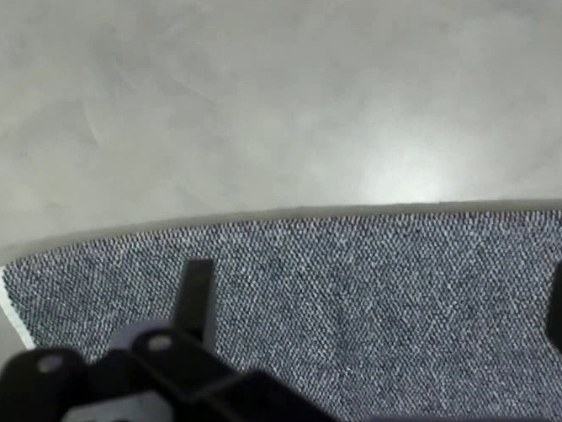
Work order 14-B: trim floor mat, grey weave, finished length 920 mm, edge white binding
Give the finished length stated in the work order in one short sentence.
The finished length is 920 mm.
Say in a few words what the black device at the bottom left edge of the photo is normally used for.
Gripping and picking up objects
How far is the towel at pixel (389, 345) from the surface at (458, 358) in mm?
49 mm
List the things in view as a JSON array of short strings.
["grey woven fabric piece", "smooth light grey surface", "black gripper parts"]
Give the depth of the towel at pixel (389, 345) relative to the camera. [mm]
430 mm
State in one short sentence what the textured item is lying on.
The textured grey fabric is lying on a smooth, light grey surface.
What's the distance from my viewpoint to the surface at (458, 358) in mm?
431 mm
